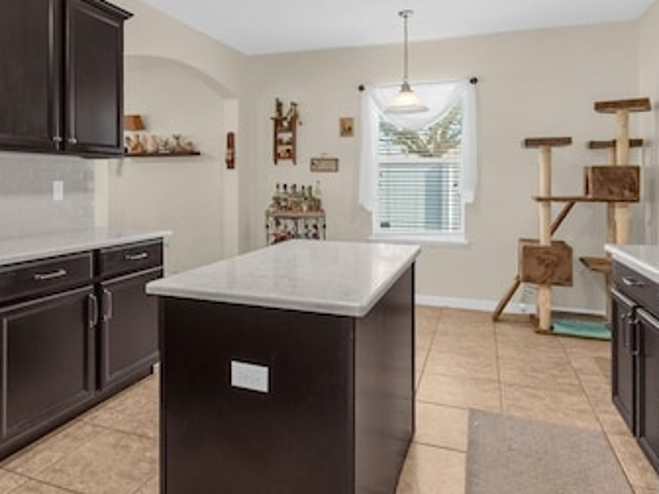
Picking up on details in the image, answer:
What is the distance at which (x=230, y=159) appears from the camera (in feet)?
18.1

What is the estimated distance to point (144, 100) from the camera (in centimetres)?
592

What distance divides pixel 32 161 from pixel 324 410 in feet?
8.39

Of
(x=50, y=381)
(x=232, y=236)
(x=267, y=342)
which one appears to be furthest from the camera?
(x=232, y=236)

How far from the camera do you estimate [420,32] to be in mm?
5029

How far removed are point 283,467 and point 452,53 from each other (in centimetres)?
465

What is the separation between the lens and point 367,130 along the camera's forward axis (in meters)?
5.46

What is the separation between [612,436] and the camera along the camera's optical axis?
2.89 m

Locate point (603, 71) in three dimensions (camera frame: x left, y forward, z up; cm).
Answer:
(-239, 493, 158)

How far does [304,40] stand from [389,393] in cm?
414

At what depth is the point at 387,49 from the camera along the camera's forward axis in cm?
541

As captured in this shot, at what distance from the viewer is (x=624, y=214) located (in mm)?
4409

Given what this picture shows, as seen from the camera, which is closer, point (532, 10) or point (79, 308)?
point (79, 308)

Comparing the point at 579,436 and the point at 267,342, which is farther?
the point at 579,436

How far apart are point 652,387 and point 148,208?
16.8ft

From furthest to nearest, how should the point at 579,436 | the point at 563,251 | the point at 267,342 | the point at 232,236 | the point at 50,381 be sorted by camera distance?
the point at 232,236, the point at 563,251, the point at 579,436, the point at 50,381, the point at 267,342

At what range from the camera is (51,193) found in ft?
10.4

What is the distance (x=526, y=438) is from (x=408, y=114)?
338 centimetres

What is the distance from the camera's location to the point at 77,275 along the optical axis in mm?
2571

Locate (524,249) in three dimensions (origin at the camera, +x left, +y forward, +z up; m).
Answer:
(-1.55, 4.55, 0.00)

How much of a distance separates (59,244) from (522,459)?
8.08ft

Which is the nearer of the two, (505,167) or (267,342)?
(267,342)

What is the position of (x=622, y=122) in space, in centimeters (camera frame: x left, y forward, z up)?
(-224, 437, 99)
